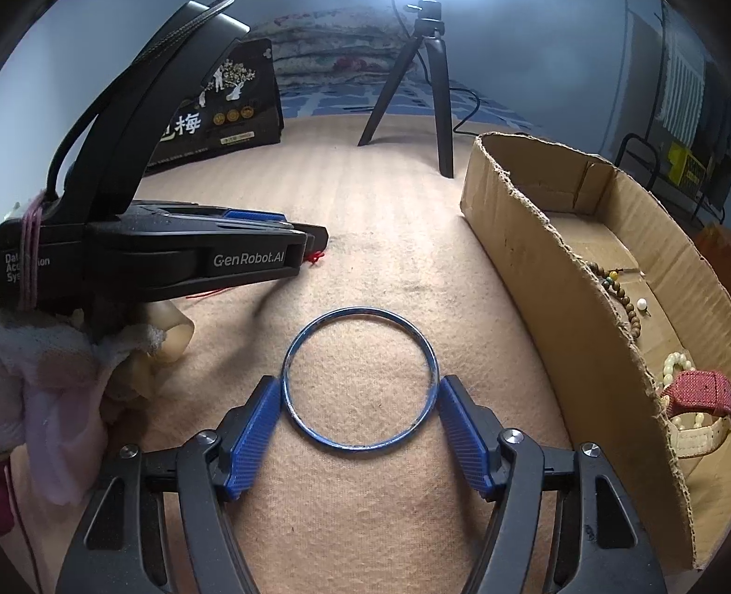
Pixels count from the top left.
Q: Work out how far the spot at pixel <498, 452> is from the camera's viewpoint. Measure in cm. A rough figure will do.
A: I'd say 7 centimetres.
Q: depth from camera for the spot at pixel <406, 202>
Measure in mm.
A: 215 millimetres.
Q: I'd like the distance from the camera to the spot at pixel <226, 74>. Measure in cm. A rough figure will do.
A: 25 centimetres or so.
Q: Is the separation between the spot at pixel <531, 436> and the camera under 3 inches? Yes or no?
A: no
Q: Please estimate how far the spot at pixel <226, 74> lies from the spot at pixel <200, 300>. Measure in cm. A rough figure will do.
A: It's about 32 centimetres.
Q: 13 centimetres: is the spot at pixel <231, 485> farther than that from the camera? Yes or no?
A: no
